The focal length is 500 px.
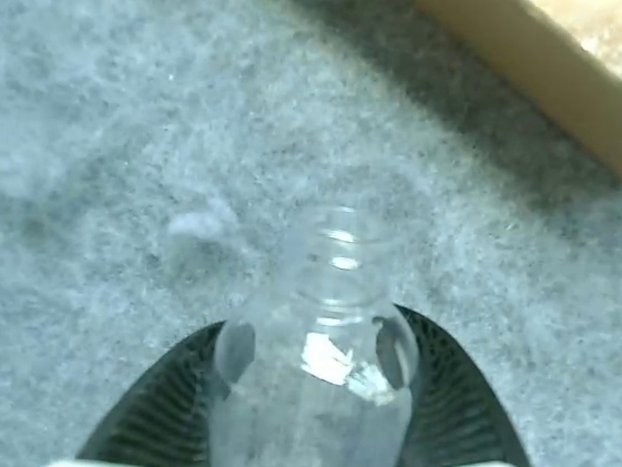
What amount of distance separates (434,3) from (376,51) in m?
0.019

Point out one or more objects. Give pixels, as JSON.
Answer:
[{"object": "clear bottle", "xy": [314, 351]}]

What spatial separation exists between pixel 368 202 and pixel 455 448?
73mm

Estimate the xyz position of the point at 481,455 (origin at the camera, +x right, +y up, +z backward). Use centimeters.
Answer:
(2.7, -3.5, -7.9)

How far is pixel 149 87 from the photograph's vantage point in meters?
0.138

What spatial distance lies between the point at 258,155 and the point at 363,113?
31 mm

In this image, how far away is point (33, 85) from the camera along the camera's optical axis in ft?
0.453

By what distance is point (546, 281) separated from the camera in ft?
0.462

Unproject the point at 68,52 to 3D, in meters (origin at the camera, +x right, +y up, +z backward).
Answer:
(-0.065, 0.049, -0.138)

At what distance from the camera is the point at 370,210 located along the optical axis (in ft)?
0.457

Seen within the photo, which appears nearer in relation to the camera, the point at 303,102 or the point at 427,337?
the point at 427,337

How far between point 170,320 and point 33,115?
66 millimetres

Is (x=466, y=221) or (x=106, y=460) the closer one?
(x=106, y=460)

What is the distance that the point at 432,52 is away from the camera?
13.8 centimetres

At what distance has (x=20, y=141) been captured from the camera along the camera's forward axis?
0.138 meters

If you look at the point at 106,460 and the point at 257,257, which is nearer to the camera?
the point at 106,460

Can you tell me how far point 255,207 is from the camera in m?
0.139

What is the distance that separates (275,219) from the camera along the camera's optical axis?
0.458ft
